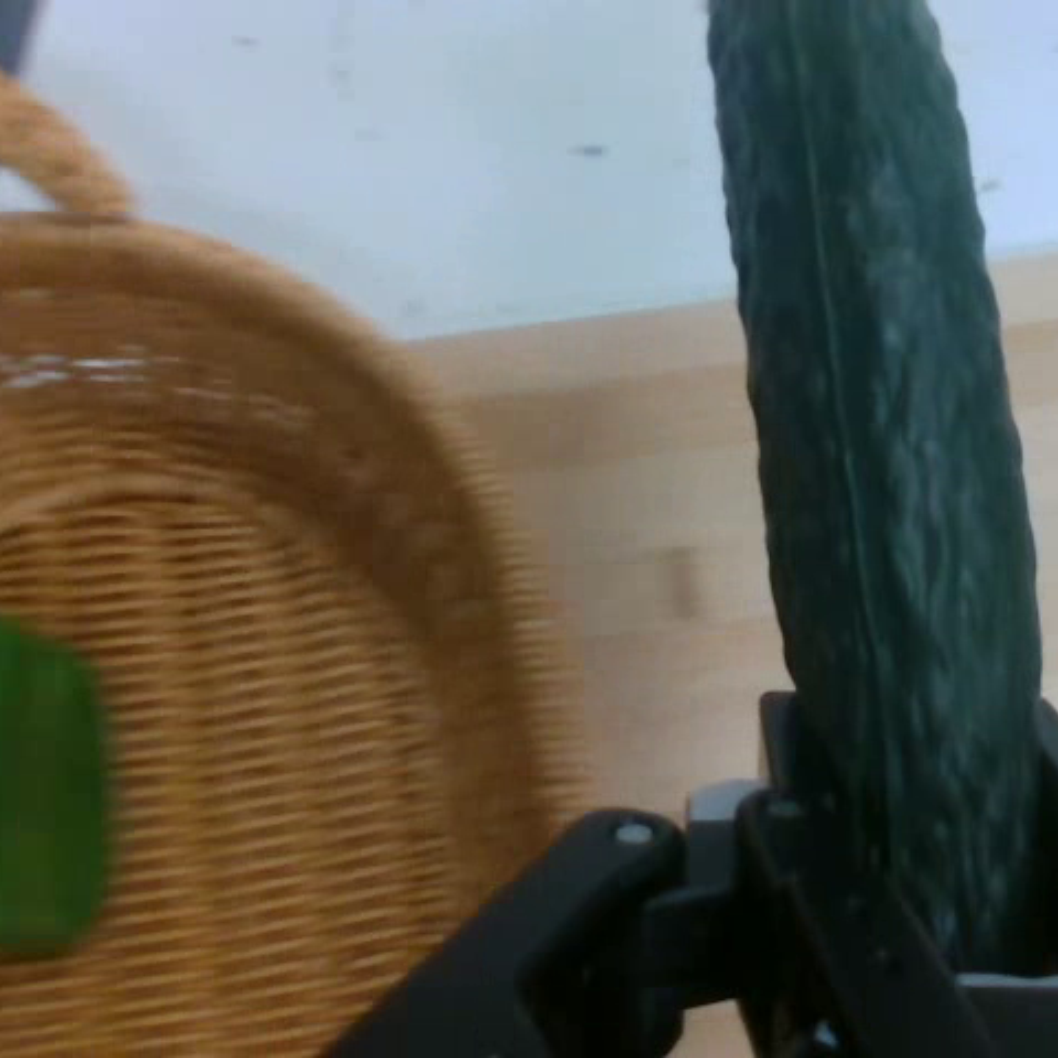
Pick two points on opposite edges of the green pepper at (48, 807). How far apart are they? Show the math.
True size: about 7.4 cm
Opposite edges: (48, 638), (48, 955)
Size in pixels = 955 - 638 = 317 px
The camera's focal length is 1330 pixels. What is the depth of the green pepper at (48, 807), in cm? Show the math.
Distance = focal length * true size / size in pixels = 1330 * 7.4 / 317 = 31.0 cm
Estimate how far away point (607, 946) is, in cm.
12.3
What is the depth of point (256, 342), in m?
0.322
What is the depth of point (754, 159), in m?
0.153
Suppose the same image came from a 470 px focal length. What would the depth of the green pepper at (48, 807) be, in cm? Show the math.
Distance = focal length * true size / size in pixels = 470 * 7.4 / 317 = 11.0 cm
